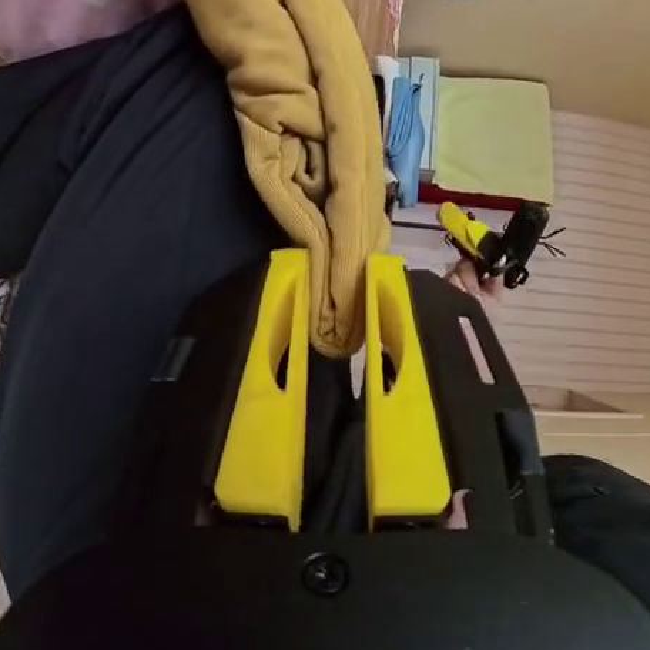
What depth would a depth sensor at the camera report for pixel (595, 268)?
Approx. 2.91m.
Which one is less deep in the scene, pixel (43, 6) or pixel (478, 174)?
Pixel (43, 6).
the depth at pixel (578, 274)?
Approx. 2.94m.
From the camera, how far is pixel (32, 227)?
Approx. 0.37m.
